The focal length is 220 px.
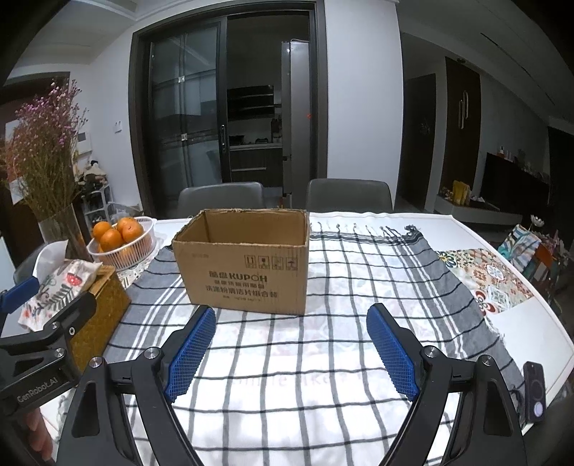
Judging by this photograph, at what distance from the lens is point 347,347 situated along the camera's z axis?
1.079ft

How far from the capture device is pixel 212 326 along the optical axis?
0.105 meters

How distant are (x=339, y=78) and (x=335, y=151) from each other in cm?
55.6

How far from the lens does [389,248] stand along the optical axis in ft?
1.947

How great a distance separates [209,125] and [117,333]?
1.570 m

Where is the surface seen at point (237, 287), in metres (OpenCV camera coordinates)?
(-0.090, 0.070, 0.370)

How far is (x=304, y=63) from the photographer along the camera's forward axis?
129.7cm

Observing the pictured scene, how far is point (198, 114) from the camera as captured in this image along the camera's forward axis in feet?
4.464

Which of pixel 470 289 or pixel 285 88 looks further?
pixel 285 88

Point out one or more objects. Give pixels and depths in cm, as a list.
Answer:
- brown cardboard box [248, 260]: 33.6 cm

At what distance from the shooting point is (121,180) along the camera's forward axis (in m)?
1.446

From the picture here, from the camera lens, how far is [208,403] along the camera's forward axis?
0.239m

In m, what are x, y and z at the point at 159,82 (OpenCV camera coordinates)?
(-1.053, -1.325, 1.166)

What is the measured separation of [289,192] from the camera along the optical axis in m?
1.870

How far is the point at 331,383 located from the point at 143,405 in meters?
0.294

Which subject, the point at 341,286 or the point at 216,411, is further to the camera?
the point at 341,286

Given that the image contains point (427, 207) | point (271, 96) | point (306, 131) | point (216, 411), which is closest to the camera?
point (216, 411)

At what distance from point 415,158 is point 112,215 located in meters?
3.848
